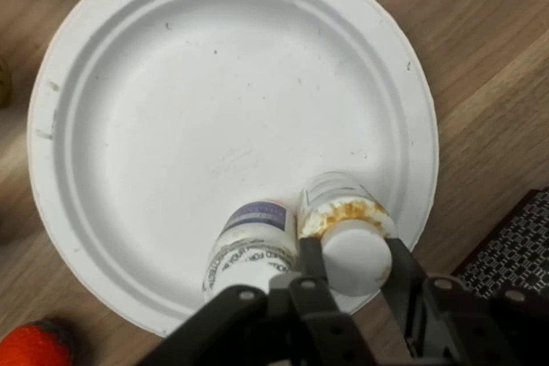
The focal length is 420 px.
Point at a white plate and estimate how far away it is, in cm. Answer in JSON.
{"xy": [217, 104], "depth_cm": 23.8}
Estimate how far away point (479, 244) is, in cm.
24.1
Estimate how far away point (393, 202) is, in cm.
22.6
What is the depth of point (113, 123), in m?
0.241
